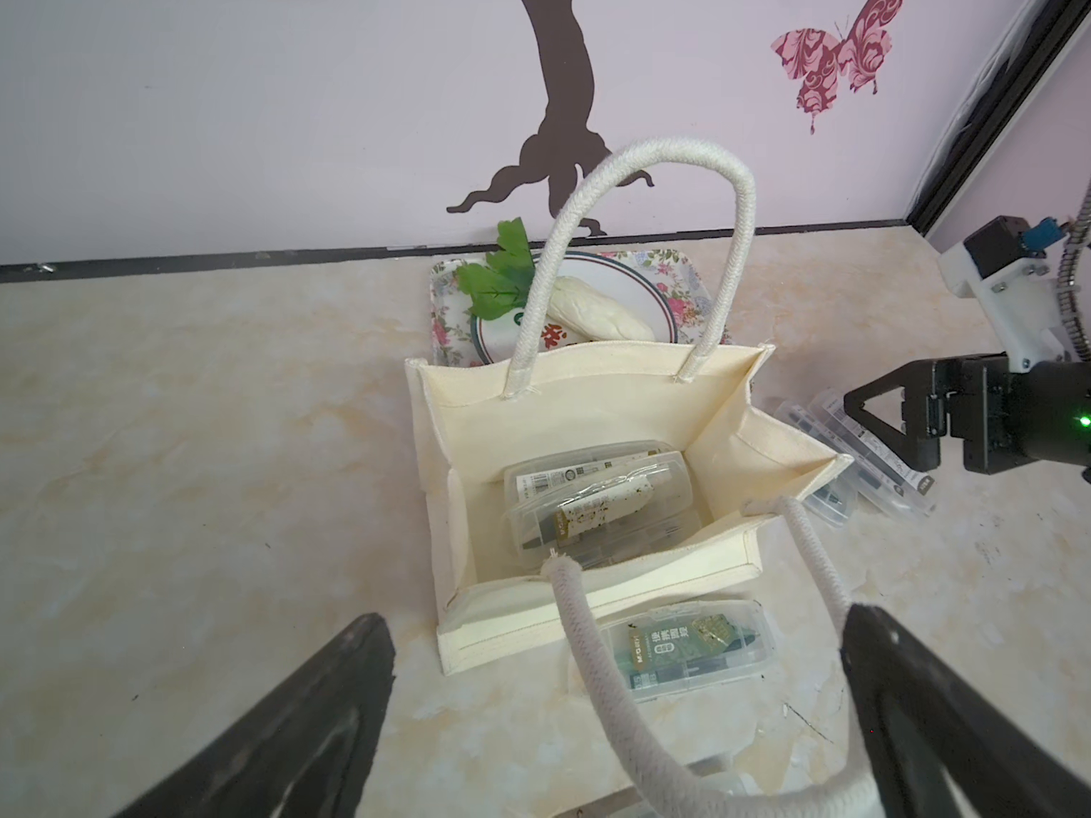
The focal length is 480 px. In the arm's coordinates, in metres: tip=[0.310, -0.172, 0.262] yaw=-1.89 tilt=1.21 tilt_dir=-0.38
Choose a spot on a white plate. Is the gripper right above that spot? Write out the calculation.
White plate: pixel (618, 281)
Where the gripper would land: (544, 772)
Gap right in the image ≈ 0.041 m
Gap up in the image ≈ 0.389 m
Image right, in the arm's axes = (cos(yaw), sin(yaw)) = (cos(-1.89), sin(-1.89)) = (-0.314, -0.949)
Image up, in the arm's axes = (-sin(yaw), cos(yaw)) = (0.949, -0.314)
Move = gap right × image right + gap up × image up = 0.041 × (-0.314, -0.949) + 0.389 × (0.949, -0.314) = (0.356, -0.161) m
New position = tip + move = (0.310, -0.172) + (0.356, -0.161) = (0.666, -0.333) m
Distance to move = √(0.356² + (-0.161)²) = 0.391 m
Lined up (within 0.02 m)? 0.391 ≥ 0.02, so no
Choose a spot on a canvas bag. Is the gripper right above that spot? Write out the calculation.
Canvas bag: pixel (590, 394)
Where the gripper would land: (544, 772)
Gap right in the image ≈ 0.008 m
Gap up in the image ≈ 0.181 m
Image right, in the arm's axes = (cos(yaw), sin(yaw)) = (cos(-1.89), sin(-1.89)) = (-0.314, -0.949)
Image up, in the arm's axes = (-sin(yaw), cos(yaw)) = (0.949, -0.314)
Move = gap right × image right + gap up × image up = 0.008 × (-0.314, -0.949) + 0.181 × (0.949, -0.314) = (0.169, -0.064) m
New position = tip + move = (0.310, -0.172) + (0.169, -0.064) = (0.479, -0.236) m
Distance to move = √(0.169² + (-0.064)²) = 0.181 m
Lined up (within 0.02 m)? 0.181 ≥ 0.02, so no
